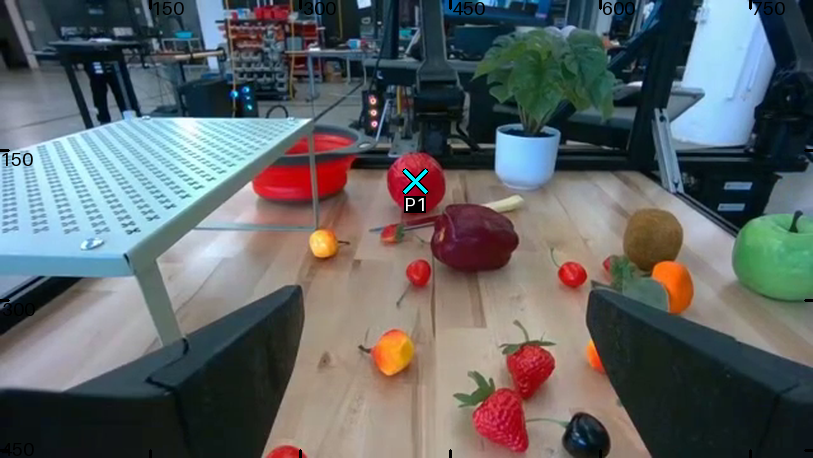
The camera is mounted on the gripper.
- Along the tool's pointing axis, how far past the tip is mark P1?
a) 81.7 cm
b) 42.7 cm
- b
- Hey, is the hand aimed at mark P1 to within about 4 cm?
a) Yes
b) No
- b
